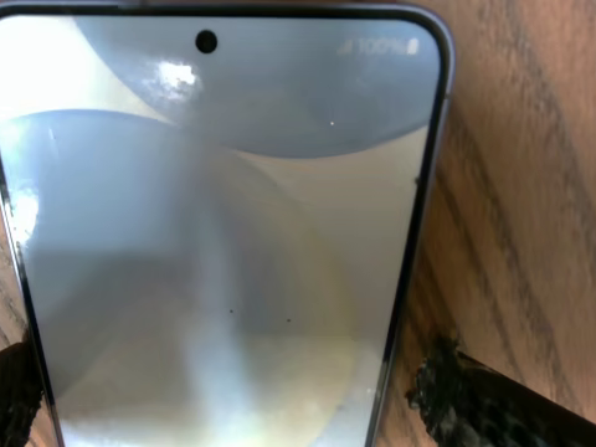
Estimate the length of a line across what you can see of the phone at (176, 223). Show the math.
Physical size ≈ 8.1 cm
Edges: (5, 223), (419, 223)
Size in the image = 419 - 5 = 414 px
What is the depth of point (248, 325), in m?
0.085
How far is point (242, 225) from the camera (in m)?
0.076
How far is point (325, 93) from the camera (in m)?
0.067
